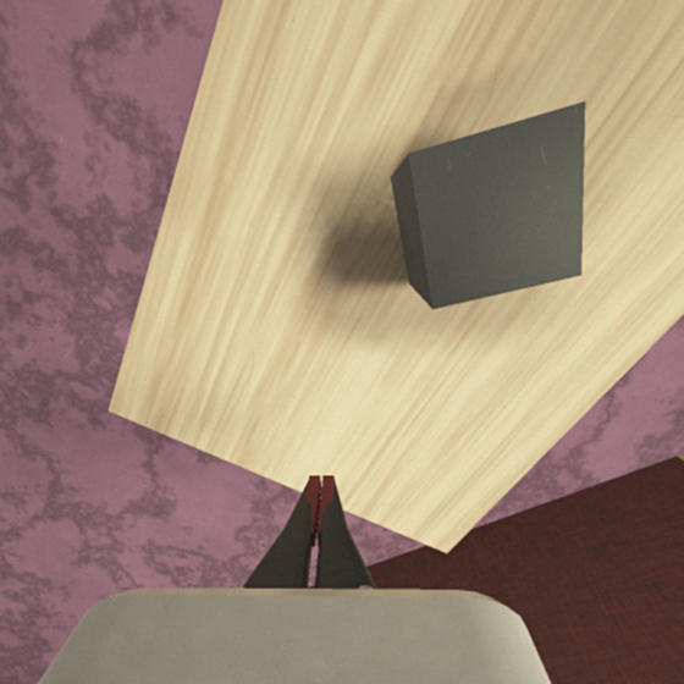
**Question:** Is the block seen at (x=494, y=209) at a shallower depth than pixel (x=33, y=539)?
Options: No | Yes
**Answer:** Yes

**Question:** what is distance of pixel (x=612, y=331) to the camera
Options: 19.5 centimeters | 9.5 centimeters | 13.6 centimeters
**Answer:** 19.5 centimeters

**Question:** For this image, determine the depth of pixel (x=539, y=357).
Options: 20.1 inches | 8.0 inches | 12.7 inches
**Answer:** 8.0 inches

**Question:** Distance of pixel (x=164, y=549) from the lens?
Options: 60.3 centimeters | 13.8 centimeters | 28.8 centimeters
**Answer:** 28.8 centimeters

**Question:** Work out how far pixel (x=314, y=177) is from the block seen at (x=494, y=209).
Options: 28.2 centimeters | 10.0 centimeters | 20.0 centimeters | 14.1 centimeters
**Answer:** 10.0 centimeters

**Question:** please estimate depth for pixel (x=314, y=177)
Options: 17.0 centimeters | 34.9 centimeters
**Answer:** 17.0 centimeters

